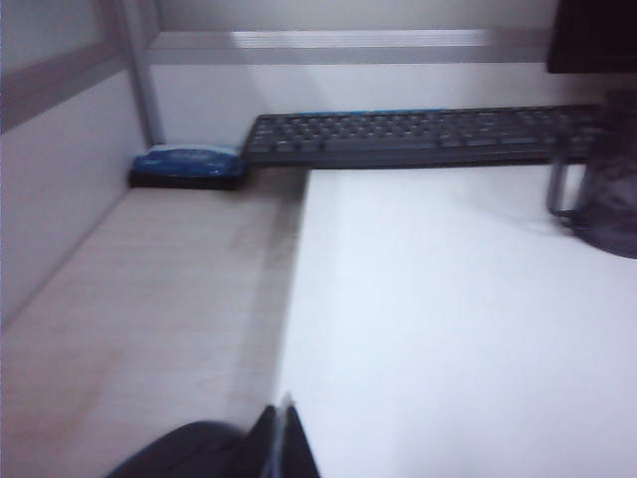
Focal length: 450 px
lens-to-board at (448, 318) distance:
10 inches
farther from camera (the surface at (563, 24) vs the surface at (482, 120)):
the surface at (482, 120)
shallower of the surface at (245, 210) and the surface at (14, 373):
the surface at (14, 373)
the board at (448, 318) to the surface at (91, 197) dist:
15 inches
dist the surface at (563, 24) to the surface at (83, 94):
18 inches
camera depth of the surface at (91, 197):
18 inches
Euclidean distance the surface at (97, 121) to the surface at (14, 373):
10 inches
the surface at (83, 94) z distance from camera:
17 inches
